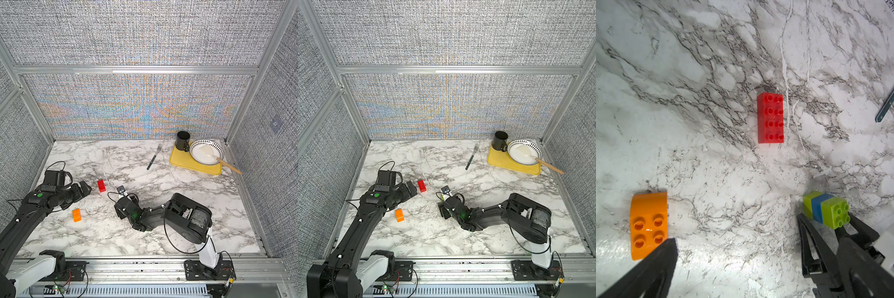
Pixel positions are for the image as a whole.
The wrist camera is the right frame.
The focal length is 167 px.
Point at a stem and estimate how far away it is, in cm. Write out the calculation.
Location: (824, 211)
Opposite edges: (822, 223), (830, 195)
Apparent span = √((830 − 822)² + (223 − 195)²) = 29 px
Physical span ≈ 4.0 cm
Depth = focal length × physical span ÷ apparent span = 167 × 4.0 ÷ 29 = 23.0 cm
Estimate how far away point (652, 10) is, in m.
0.17
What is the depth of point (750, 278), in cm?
23.2
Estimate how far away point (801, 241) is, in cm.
24.8
